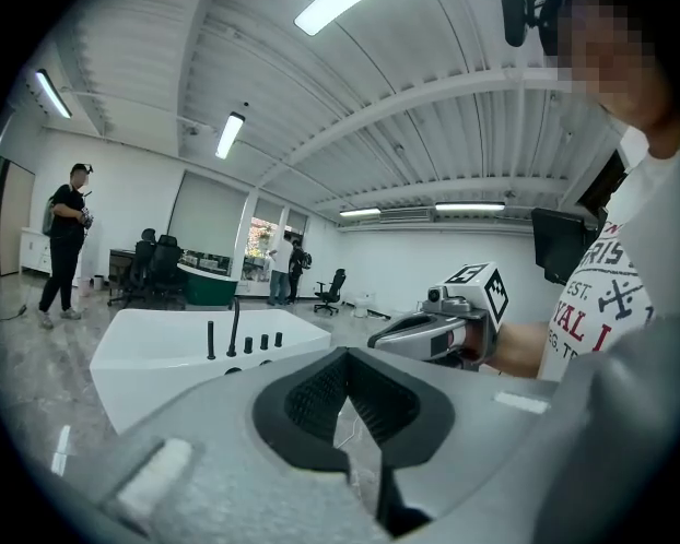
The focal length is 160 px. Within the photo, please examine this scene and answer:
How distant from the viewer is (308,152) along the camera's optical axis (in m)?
2.01

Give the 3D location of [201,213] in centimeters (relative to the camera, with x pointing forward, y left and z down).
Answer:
(277.7, 294.4, -122.5)

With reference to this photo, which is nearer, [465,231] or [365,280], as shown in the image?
[465,231]

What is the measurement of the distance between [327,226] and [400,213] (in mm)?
2425

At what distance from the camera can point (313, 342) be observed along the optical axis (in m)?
1.12

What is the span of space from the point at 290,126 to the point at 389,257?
144.68 inches

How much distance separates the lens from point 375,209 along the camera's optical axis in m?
3.35

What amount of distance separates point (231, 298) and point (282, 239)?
176.9cm

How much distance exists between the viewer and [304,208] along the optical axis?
4502 millimetres

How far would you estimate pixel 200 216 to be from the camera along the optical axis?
9.100 ft

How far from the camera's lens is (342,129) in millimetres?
1493

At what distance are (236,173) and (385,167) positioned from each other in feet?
10.03

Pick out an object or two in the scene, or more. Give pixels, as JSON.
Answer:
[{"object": "tub", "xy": [156, 358]}]

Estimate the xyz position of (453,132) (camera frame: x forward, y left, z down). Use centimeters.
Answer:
(126.4, -126.7, -155.9)

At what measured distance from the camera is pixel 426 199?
9.673 ft

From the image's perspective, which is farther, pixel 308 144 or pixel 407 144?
pixel 308 144

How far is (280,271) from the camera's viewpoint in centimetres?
365.7
